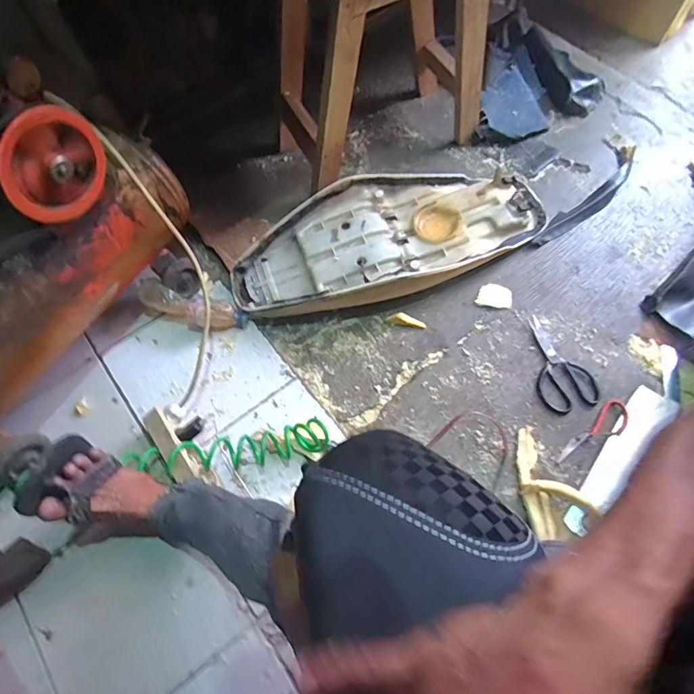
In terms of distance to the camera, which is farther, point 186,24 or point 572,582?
point 186,24

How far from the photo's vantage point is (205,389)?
86.5cm

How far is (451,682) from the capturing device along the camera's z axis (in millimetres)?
213

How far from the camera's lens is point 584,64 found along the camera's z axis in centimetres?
118.8

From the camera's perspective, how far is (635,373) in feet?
2.777

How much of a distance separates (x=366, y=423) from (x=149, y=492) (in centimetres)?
38.9

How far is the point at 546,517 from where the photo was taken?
74.1cm

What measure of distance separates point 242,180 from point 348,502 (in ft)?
3.275

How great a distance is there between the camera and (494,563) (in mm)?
272

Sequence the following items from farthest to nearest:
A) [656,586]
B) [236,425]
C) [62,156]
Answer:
[236,425], [62,156], [656,586]

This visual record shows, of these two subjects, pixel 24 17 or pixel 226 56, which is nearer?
pixel 24 17

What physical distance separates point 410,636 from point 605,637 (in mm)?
97

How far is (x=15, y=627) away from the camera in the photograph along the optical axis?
2.315ft

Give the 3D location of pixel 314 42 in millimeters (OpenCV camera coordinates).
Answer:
(-61, -582, 848)

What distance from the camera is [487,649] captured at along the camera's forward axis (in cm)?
21.8

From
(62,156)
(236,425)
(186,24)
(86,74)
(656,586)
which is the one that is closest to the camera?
(656,586)

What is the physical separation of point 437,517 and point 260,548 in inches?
10.31

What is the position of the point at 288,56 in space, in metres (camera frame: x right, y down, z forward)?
(-0.122, -0.606, 0.924)

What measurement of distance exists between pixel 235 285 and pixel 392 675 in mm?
803

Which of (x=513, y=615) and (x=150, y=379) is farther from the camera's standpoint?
(x=150, y=379)

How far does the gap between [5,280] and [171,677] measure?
0.646 m

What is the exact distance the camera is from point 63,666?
687 mm

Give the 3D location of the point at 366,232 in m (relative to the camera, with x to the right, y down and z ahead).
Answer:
(0.040, -0.238, 0.920)
